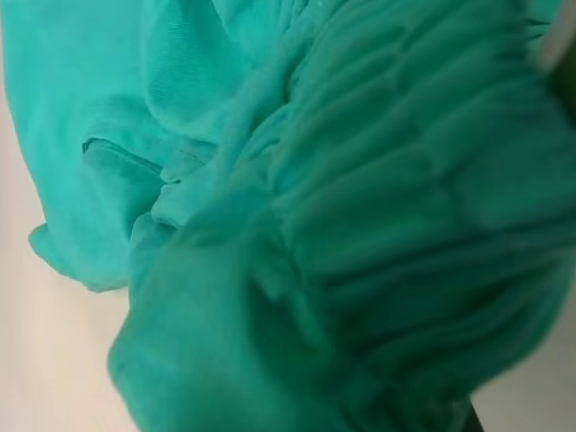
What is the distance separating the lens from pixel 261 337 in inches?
2.74

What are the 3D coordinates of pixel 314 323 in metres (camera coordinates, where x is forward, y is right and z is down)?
(0.073, 0.004, 0.015)

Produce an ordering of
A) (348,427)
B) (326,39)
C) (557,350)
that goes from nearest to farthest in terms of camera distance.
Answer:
(348,427) → (326,39) → (557,350)

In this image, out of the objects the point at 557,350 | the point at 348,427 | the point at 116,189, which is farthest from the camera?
the point at 116,189

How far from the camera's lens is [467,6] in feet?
0.263

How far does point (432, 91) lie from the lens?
0.077 m

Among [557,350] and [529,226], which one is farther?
[557,350]

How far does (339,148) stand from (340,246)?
0.017 metres

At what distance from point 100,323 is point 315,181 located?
7.79 inches

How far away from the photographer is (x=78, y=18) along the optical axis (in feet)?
0.696

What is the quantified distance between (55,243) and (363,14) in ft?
0.640

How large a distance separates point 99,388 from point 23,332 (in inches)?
3.62

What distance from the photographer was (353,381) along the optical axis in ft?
0.232

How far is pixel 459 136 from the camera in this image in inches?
2.90

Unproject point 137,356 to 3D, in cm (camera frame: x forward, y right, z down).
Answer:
(7.9, -2.4, 2.2)

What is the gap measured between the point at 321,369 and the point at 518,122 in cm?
4.5

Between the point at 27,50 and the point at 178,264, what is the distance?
0.208m

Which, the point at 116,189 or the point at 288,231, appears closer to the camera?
the point at 288,231

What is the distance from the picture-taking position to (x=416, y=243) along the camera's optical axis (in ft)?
0.239

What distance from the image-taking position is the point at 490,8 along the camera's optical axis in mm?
79

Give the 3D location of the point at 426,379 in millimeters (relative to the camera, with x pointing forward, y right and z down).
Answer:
(75, 20, 23)

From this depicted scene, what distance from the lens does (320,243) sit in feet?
0.248
